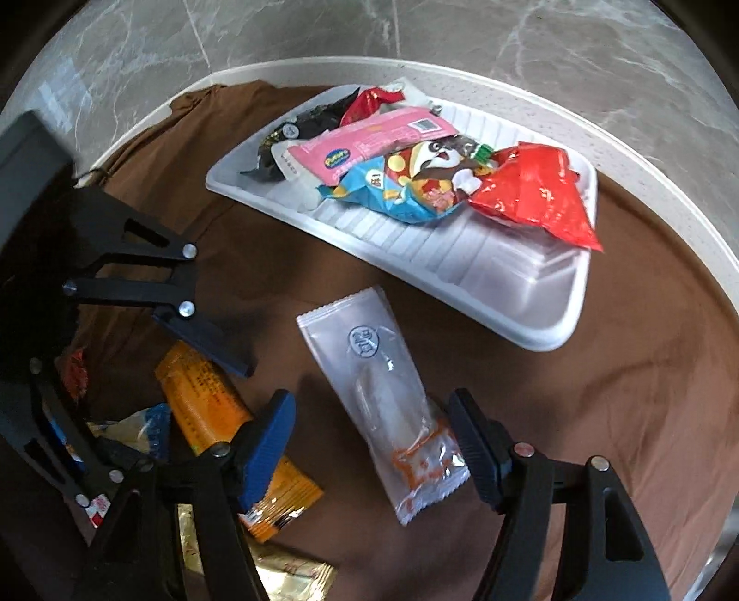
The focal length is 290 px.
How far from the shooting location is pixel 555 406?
4.94 inches

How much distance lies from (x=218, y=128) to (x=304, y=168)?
0.899 feet

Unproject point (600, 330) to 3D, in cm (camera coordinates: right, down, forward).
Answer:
(14.8, 0.8, 13.5)

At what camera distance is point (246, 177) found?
0.647 ft

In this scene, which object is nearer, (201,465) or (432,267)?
(201,465)

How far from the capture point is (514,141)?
182 mm

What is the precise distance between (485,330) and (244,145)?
24.2 cm

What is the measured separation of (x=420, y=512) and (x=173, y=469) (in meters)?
0.113

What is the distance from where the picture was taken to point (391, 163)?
0.146m

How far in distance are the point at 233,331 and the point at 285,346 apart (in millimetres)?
37

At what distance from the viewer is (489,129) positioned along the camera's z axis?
18.8cm

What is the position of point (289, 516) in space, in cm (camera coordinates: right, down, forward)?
(-3.7, 9.2, 10.5)

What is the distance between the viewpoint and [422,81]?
0.654ft

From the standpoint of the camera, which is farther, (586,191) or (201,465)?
(586,191)

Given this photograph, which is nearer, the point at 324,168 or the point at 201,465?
the point at 201,465

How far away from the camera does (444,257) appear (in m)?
0.158

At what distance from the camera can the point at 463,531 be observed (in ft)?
0.354
